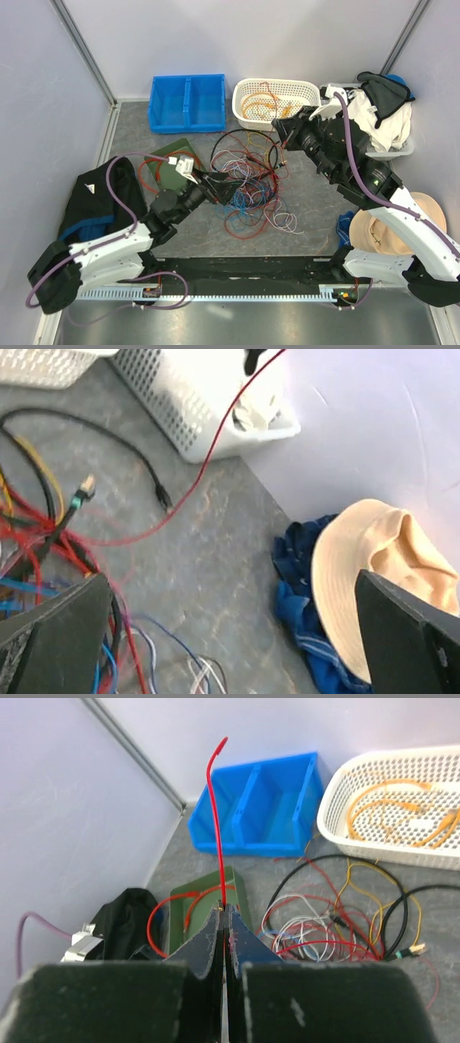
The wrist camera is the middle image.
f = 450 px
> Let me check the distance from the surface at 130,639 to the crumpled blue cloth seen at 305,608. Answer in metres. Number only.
0.25
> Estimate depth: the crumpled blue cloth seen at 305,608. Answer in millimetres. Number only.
564
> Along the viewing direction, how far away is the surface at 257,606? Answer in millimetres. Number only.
561
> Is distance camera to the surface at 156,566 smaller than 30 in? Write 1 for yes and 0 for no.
1
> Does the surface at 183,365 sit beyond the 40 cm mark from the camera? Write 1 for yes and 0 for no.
1
